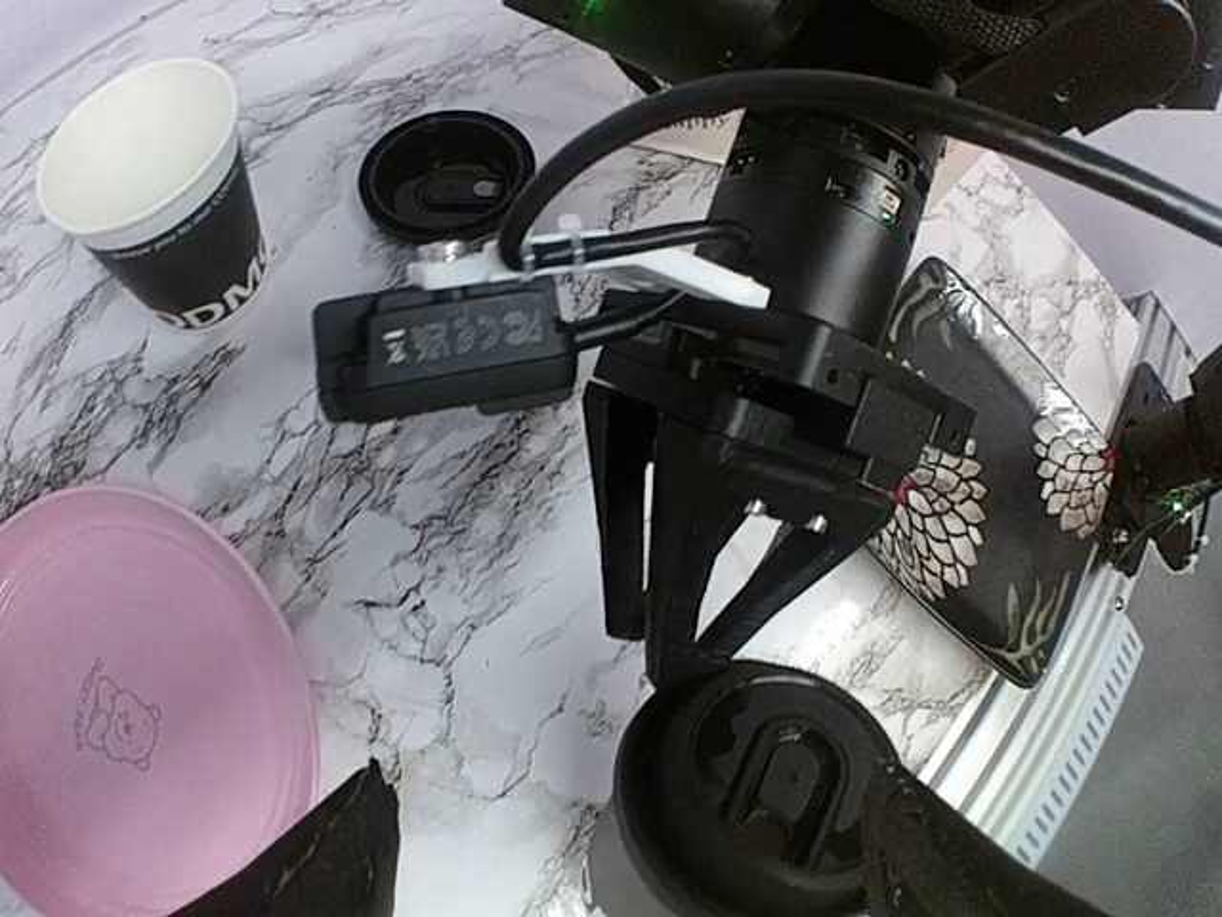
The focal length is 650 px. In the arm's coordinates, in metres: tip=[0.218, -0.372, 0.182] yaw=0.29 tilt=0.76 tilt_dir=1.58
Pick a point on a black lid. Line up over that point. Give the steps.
Black lid: at (443, 176)
Spot straight below the gripper: (524, 719)
Offset right in the image ≈ -0.054 m
Offset up in the image ≈ 0.264 m
Image right, in the arm's axes = (cos(yaw), sin(yaw)) = (cos(0.29), sin(0.29)) = (0.958, 0.286)
Image up, in the arm's axes = (-sin(yaw), cos(yaw)) = (-0.286, 0.958)
Move = offset right × image right + offset up × image up = -0.054 × (0.958, 0.286) + 0.264 × (-0.286, 0.958) = (-0.127, 0.237) m
Goal = tip + move = (0.218, -0.372) + (-0.127, 0.237) = (0.091, -0.135) m
Length of the move = √((-0.127)² + 0.237²) = 0.269 m
Already lined up (within 0.02 m)? 0.269 ≥ 0.02, so no
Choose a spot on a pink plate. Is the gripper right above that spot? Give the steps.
Pink plate: at (159, 730)
Spot straight below the gripper: (524, 719)
Offset right in the image ≈ -0.161 m
Offset up in the image ≈ -0.017 m
Image right, in the arm's axes = (cos(yaw), sin(yaw)) = (cos(0.29), sin(0.29)) = (0.958, 0.286)
Image up, in the arm's axes = (-sin(yaw), cos(yaw)) = (-0.286, 0.958)
Move = offset right × image right + offset up × image up = -0.161 × (0.958, 0.286) + (-0.017) × (-0.286, 0.958) = (-0.149, -0.062) m
Goal = tip + move = (0.218, -0.372) + (-0.149, -0.062) = (0.069, -0.434) m
Length of the move = √((-0.149)² + (-0.062)²) = 0.161 m
Lined up (within 0.02 m)? 0.161 ≥ 0.02, so no
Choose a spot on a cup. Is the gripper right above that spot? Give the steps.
Cup: at (142, 170)
Spot straight below the gripper: (524, 719)
Offset right in the image ≈ -0.161 m
Offset up in the image ≈ 0.181 m
Image right, in the arm's axes = (cos(yaw), sin(yaw)) = (cos(0.29), sin(0.29)) = (0.958, 0.286)
Image up, in the arm's axes = (-sin(yaw), cos(yaw)) = (-0.286, 0.958)
Move = offset right × image right + offset up × image up = -0.161 × (0.958, 0.286) + 0.181 × (-0.286, 0.958) = (-0.206, 0.127) m
Goal = tip + move = (0.218, -0.372) + (-0.206, 0.127) = (0.012, -0.245) m
Length of the move = √((-0.206)² + 0.127²) = 0.242 m
Lined up (within 0.02 m)? 0.242 ≥ 0.02, so no
